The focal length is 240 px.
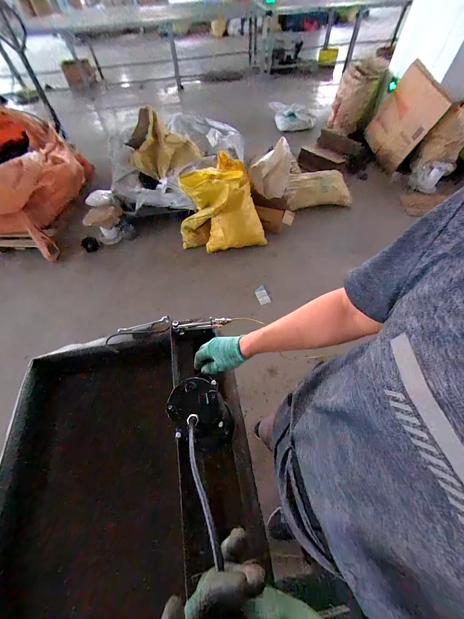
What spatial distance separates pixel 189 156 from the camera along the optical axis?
1.665m

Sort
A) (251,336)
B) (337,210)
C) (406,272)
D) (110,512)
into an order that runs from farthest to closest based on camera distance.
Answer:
1. (337,210)
2. (110,512)
3. (251,336)
4. (406,272)

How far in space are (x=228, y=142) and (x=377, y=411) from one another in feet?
7.102

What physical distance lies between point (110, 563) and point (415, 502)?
814mm

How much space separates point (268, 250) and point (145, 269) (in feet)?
3.470

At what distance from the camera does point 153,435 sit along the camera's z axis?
83.4cm

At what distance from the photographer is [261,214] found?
186.1 centimetres

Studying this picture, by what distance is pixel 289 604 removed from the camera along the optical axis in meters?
0.206

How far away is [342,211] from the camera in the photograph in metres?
2.038

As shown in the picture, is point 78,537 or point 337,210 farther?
point 337,210

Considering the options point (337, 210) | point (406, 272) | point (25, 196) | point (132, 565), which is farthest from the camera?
point (337, 210)

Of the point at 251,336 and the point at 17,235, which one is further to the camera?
the point at 17,235

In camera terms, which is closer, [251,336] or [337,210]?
[251,336]

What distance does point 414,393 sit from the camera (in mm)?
190

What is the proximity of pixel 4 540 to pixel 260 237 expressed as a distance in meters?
1.928

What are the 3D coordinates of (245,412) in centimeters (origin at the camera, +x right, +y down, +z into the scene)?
(7.4, 55.3, 126.4)

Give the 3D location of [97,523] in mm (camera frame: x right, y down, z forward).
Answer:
(-382, 609, 670)

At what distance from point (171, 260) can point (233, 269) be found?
53.1 centimetres

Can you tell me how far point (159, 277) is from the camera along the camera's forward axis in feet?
6.591

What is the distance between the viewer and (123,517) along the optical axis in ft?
2.298

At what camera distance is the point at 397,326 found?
0.224 m

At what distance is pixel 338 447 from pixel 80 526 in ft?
2.600

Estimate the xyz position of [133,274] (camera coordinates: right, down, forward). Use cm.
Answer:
(-83.1, -29.4, 198.6)
